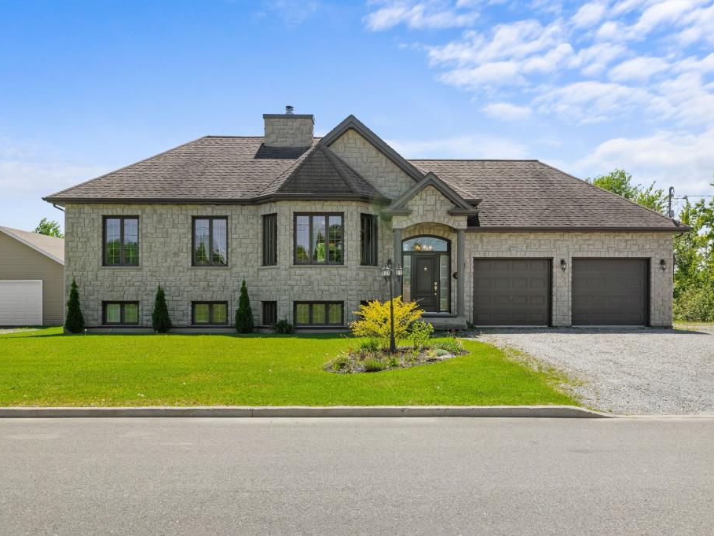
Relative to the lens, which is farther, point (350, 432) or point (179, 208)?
point (179, 208)

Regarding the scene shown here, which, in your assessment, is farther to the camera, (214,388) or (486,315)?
(486,315)

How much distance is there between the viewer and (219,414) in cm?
802

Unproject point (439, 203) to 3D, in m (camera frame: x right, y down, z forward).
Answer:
(2.82, -2.21, 18.56)

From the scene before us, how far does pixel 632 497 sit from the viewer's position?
4.69m

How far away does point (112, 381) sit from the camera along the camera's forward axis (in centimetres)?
989

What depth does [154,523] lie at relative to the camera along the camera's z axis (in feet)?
14.0

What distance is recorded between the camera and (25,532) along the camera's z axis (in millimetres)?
4173

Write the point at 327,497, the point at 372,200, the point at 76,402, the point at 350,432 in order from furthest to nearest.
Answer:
1. the point at 372,200
2. the point at 76,402
3. the point at 350,432
4. the point at 327,497

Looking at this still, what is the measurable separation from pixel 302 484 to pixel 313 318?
13.9m

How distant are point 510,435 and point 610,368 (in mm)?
5448

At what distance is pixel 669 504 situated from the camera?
14.9ft

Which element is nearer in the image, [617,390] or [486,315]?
[617,390]

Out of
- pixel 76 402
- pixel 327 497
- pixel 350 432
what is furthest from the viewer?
pixel 76 402

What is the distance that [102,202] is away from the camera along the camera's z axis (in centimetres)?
1979

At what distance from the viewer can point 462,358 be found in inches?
474

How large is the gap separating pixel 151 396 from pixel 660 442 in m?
7.30

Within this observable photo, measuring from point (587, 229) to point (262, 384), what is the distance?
573 inches

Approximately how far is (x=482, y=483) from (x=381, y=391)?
13.0 ft

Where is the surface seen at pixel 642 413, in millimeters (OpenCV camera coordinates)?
(4190, 2141, 7897)

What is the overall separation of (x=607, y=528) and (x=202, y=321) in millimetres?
17564

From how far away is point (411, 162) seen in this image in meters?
23.7

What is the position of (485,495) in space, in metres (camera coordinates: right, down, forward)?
(1.12, 1.99, 4.75)
